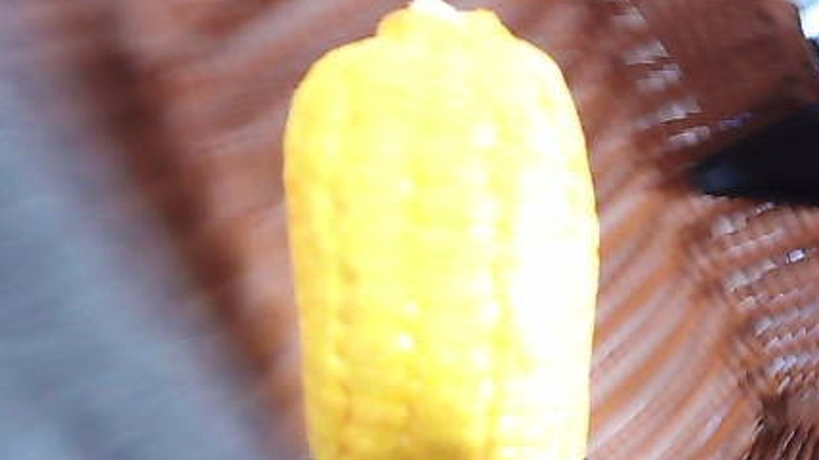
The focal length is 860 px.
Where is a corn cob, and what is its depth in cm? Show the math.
Location: (443, 367)
Endpoints: (305, 394), (588, 372)
Size in the image = sqrt((588 - 305)**2 + (394 - 372)**2) = 284 px
True size ~ 3.6 cm
Distance from the camera = focal length * true size / size in the image = 860 * 3.6 / 284 = 10.9 cm
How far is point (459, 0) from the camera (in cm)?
28.2
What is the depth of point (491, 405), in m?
0.101
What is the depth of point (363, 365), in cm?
10.1
